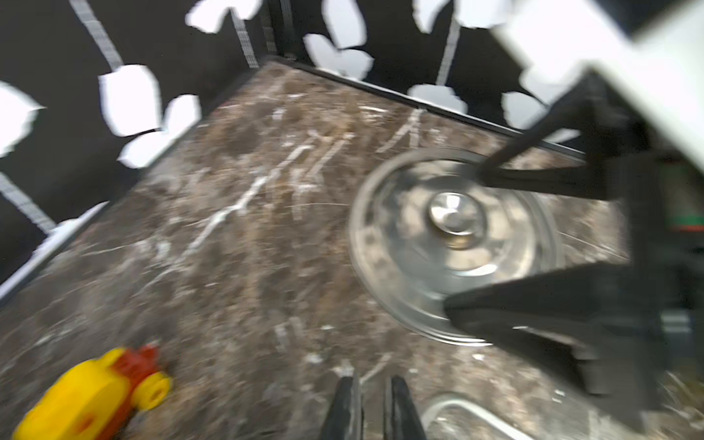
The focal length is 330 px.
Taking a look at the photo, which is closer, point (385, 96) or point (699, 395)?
point (699, 395)

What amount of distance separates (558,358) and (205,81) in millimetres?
595

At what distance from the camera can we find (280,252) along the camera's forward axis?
0.406 metres

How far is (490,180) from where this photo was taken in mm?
207

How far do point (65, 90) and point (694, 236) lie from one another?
53.6 cm

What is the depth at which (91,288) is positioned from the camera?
389 millimetres

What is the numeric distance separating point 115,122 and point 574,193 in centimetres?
52.7

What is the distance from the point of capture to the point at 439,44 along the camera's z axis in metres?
0.531

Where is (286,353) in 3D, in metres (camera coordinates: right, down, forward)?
(-0.065, 0.125, 0.345)

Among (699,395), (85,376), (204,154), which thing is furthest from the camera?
(204,154)

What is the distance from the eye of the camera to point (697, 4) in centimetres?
7.1

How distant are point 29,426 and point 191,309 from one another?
137 millimetres

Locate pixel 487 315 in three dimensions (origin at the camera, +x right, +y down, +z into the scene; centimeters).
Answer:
(5.4, 3.5, 13.0)

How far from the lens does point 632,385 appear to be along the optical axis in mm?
99

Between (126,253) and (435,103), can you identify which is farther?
(435,103)

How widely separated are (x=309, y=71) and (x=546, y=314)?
599 mm

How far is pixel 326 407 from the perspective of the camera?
0.318 m

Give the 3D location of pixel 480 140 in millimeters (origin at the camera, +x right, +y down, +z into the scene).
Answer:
(202, -118, 498)

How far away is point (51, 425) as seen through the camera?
0.861 ft

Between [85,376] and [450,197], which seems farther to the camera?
[450,197]

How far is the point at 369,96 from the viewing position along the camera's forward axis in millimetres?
561

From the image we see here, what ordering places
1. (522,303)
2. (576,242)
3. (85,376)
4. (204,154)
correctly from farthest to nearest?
1. (204,154)
2. (576,242)
3. (85,376)
4. (522,303)

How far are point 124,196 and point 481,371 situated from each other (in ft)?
1.583
